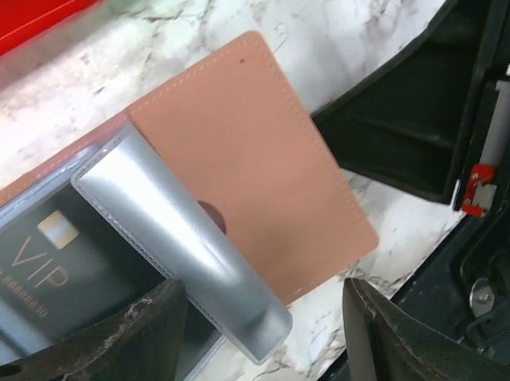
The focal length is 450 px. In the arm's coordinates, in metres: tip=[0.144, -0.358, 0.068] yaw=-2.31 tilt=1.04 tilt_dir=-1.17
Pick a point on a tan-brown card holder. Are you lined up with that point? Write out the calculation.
Tan-brown card holder: at (224, 122)
Where the gripper would land, going straight down: (247, 286)
Offset right in the image ≈ -0.003 m
Offset up in the image ≈ 0.061 m
Image right, in the arm's axes = (cos(yaw), sin(yaw)) = (cos(-2.31), sin(-2.31)) = (-0.674, -0.739)
Image up, in the arm's axes = (-sin(yaw), cos(yaw)) = (0.739, -0.674)
Move = offset right × image right + offset up × image up = -0.003 × (-0.674, -0.739) + 0.061 × (0.739, -0.674) = (0.047, -0.039) m
Target = tip + move = (0.144, -0.358) + (0.047, -0.039) = (0.191, -0.397) m
Length of the move = √(0.047² + (-0.039)²) = 0.061 m
Lined up (within 0.02 m)? 0.061 ≥ 0.02, so no
